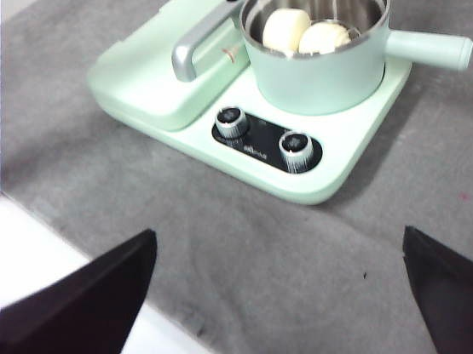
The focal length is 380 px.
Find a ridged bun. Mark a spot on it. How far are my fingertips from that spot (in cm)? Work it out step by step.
Where the fingertips would meet: at (282, 240), depth ~ 12.3 cm
Ridged bun: at (324, 38), depth ~ 40.2 cm
Ahead = object depth - fingertip depth = 40.2 - 12.3 = 27.9 cm
Right of the fingertips ~ 4.6 cm
Down from the fingertips ~ -14.5 cm
Straight-line distance = sqrt(ahead**2 + right**2 + down**2) = sqrt(27.9**2 + 4.6**2 + (-14.5)**2) = 31.8 cm
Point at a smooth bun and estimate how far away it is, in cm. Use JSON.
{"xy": [285, 29], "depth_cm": 41.9}
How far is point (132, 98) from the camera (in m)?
0.45
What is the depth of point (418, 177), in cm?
41.6
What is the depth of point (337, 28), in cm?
40.8
